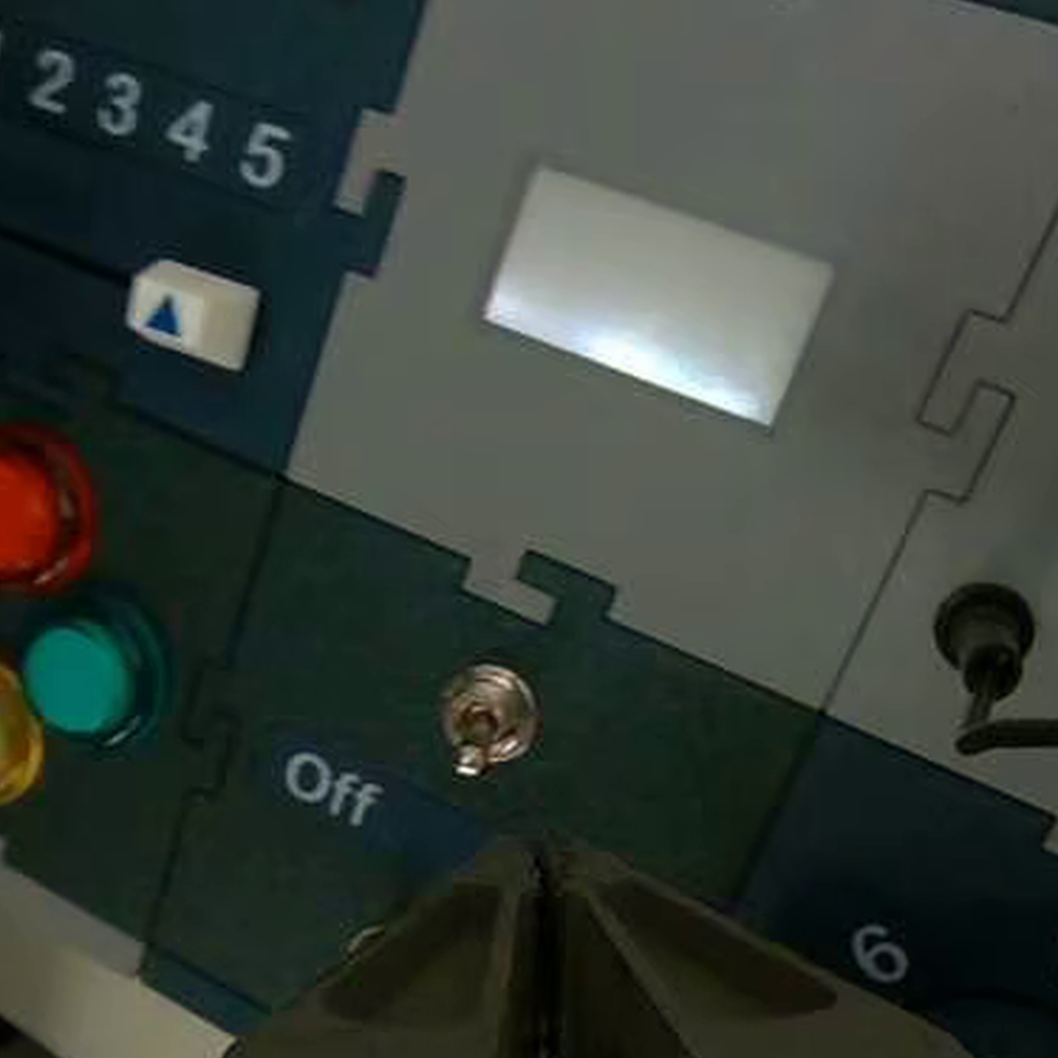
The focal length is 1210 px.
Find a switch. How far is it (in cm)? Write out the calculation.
Pixel: (487, 717)
Edges: (465, 668), (507, 761)
Size in pixels = √((507 - 465)² + (761 - 668)²) = 102 px
True size ≈ 1.7 cm
Distance = focal length × true size / size in pixels = 1210 × 1.7 / 102 = 20.2 cm
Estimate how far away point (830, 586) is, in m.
0.184
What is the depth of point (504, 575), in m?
0.201
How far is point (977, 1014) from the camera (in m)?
0.183
